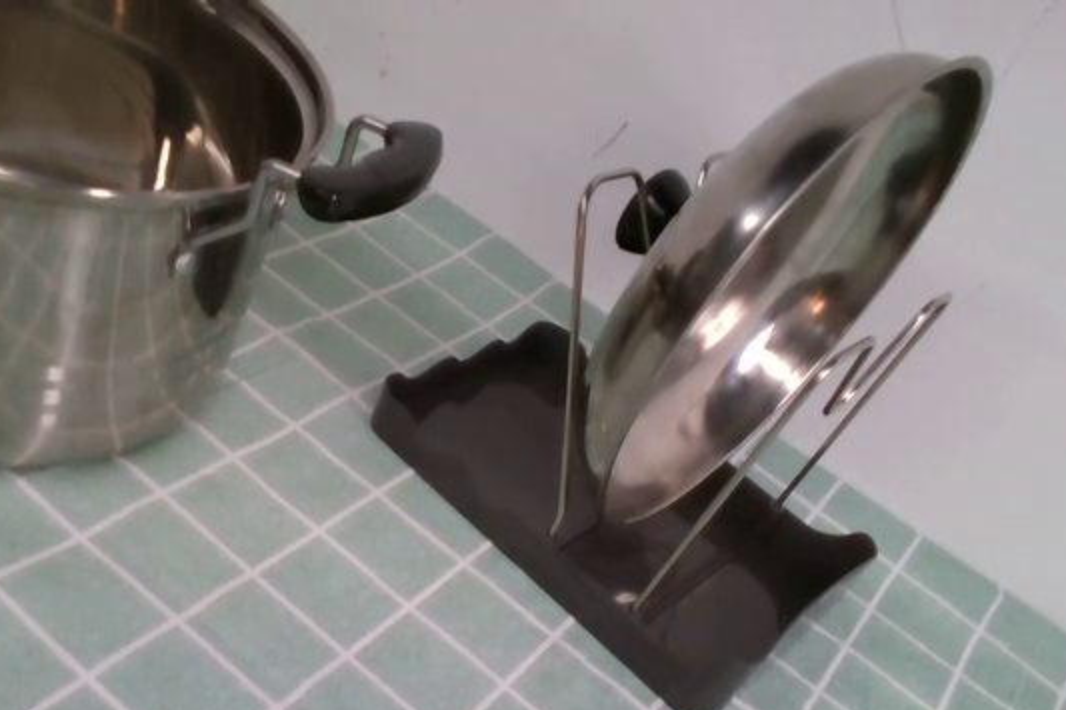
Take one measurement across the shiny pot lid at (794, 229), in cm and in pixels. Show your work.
Physical size ≈ 17.8 cm
Edges: (600, 477), (931, 56)
Size in the image = √((931 - 600)² + (477 - 56)²) = 536 px
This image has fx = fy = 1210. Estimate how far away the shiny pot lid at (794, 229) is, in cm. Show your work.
Distance from the camera = focal length · physical size / size in the image = 1210 · 17.8 / 536 = 40.2 cm
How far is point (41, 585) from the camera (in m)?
0.414
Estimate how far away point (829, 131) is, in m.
0.385
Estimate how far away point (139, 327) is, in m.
0.410
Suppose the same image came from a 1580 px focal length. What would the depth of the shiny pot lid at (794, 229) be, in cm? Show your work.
Distance from the camera = focal length · physical size / size in the image = 1580 · 17.8 / 536 = 52.5 cm
